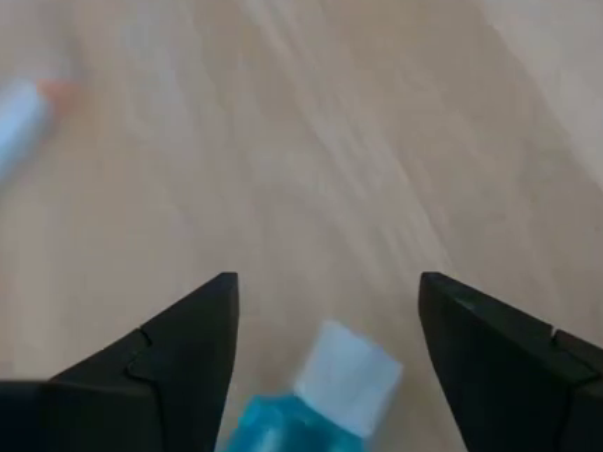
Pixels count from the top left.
In gripper coordinates, how is the blue white-capped tube @ (316, 399) offset from the fingertips?
A: left 2 mm, then down 35 mm, then forward 2 mm B: left 2 mm, then up 35 mm, then forward 2 mm
A
